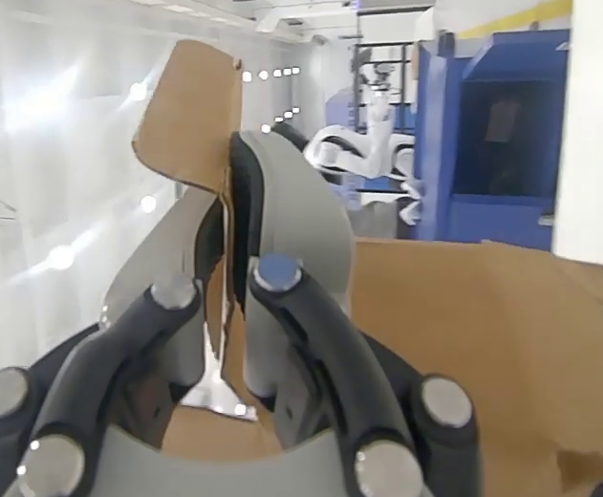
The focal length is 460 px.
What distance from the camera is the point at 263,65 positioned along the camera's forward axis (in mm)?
7072

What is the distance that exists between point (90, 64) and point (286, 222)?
572.5 centimetres

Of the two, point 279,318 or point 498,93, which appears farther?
point 498,93

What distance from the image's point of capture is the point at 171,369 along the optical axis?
8.8 cm

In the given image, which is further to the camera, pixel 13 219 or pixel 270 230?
pixel 13 219

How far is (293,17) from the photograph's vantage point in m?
6.74

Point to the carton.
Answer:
(494,347)

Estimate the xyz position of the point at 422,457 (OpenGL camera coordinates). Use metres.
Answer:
(0.017, -0.030, -0.076)

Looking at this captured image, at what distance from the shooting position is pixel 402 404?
0.08 m

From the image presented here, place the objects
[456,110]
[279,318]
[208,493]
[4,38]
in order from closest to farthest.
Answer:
[208,493]
[279,318]
[456,110]
[4,38]

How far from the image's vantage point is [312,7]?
6.52 metres

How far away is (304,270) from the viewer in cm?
9.1

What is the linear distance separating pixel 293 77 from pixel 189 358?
7.52m

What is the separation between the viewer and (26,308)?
4.21 m

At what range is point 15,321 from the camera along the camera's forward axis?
162.31 inches

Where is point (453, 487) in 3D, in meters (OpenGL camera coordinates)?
(0.021, -0.032, -0.073)

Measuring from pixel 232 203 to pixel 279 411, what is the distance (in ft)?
0.15
